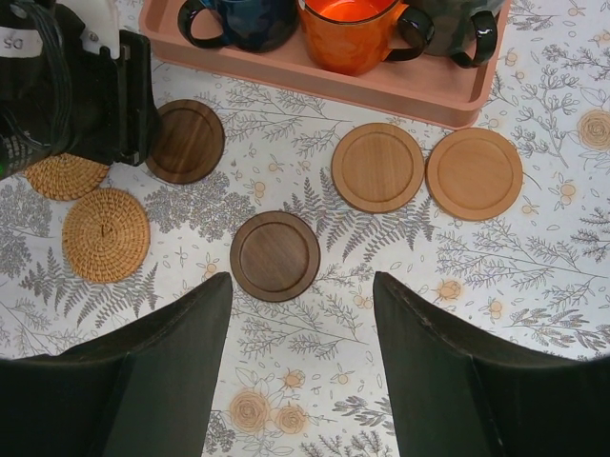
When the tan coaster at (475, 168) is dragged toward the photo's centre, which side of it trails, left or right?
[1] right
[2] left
1

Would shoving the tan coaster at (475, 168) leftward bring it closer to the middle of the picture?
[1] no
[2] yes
2

